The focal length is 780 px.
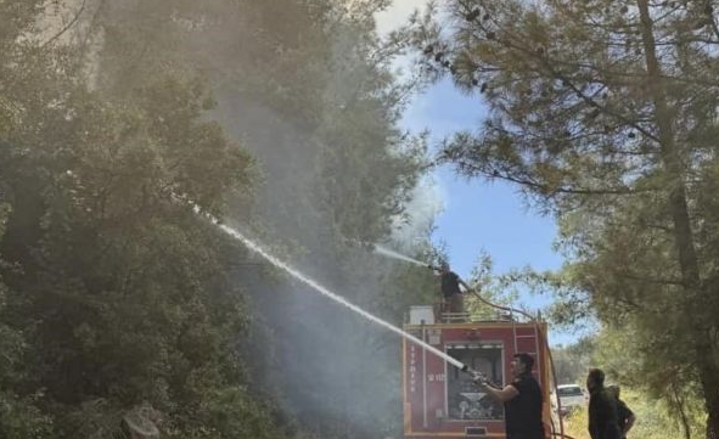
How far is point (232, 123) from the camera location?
41.8 feet

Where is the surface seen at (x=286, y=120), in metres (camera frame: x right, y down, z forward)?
(-1.21, -1.62, 12.94)

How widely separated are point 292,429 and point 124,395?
469 cm

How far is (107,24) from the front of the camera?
9.98 meters

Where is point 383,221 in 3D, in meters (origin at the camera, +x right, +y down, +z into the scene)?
(0.50, 0.05, 16.12)

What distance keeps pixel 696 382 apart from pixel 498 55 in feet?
15.3

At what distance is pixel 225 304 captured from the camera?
9.54 m

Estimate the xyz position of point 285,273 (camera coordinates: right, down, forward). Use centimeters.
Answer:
(-102, 74, 1076)

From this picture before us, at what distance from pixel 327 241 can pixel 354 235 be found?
1.45 metres

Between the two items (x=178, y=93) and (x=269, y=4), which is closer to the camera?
(x=178, y=93)

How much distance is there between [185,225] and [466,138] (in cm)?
387

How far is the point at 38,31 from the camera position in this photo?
8213 millimetres

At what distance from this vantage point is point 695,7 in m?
8.78

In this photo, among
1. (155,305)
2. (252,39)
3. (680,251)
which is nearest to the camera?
(155,305)

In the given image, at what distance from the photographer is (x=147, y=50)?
9388 millimetres

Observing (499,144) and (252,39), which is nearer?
(499,144)

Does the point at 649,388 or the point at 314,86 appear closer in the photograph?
the point at 649,388

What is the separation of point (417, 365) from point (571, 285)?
9.78 ft

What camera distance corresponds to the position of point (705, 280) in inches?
319

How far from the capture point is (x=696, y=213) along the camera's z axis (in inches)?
316

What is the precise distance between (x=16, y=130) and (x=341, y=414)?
8267mm

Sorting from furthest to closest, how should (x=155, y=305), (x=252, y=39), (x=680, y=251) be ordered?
(x=252, y=39)
(x=680, y=251)
(x=155, y=305)

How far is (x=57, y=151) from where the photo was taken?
22.4ft
